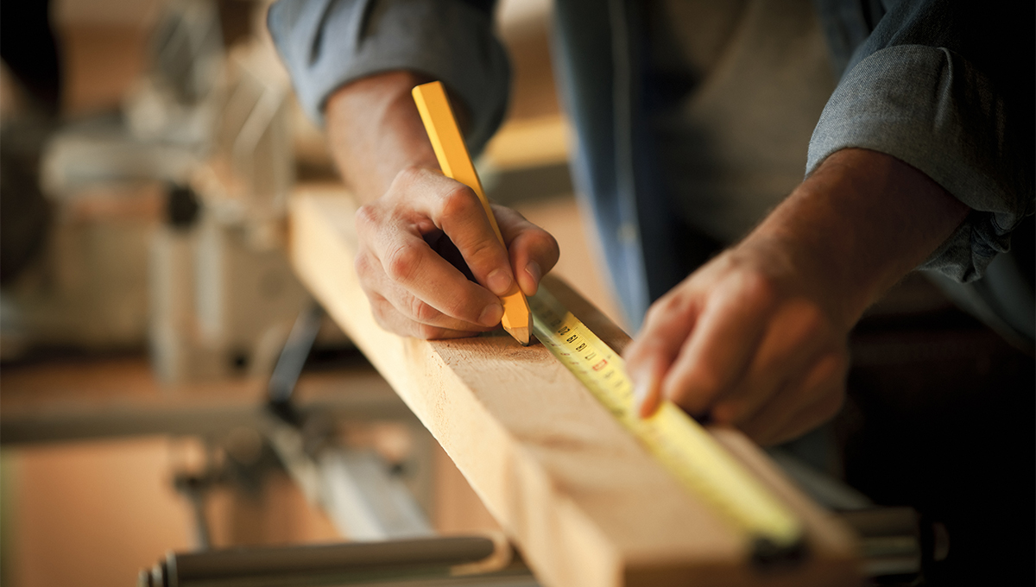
**Please compute the straight-line distance between the yellow pencil located at column 467, row 177 and the spot at column 616, row 450.**
~20.0 centimetres

**Guess how far the yellow pencil is from the lens.**
~55.7 centimetres

**Is the spot at column 953, row 14 more remote from the camera than the spot at column 616, row 450? (Y/N)**
Y

**Along the viewing direction, how far away is the spot at column 925, row 180?**
~47.9 centimetres

**What's the depth of the spot at column 805, row 207 in this frame?**
~44.9 centimetres

